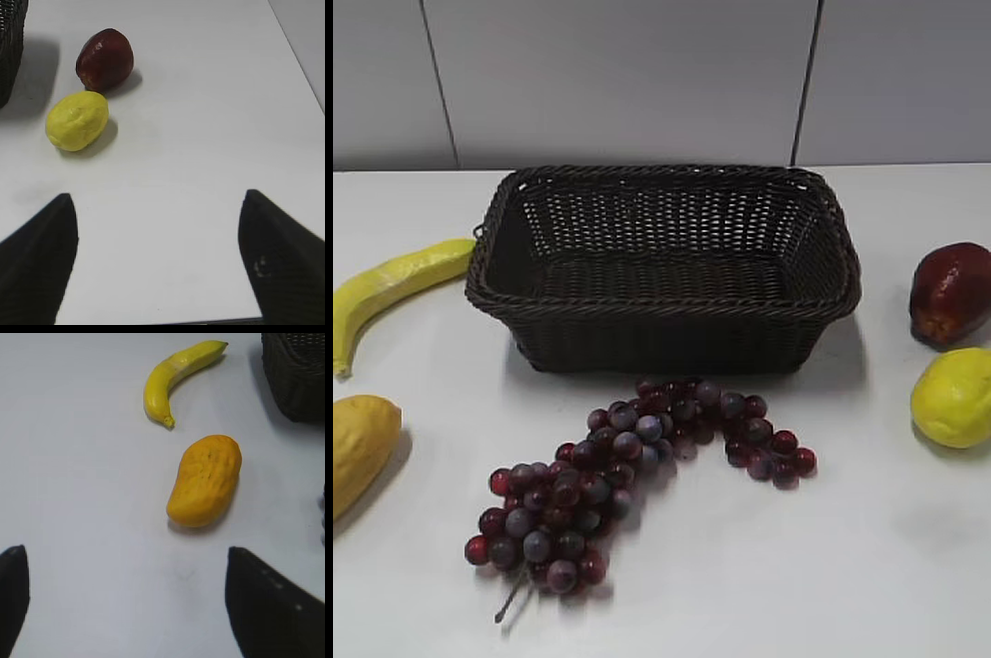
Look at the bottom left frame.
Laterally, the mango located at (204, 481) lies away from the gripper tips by 75 mm right.
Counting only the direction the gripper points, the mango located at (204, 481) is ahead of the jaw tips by 199 mm.
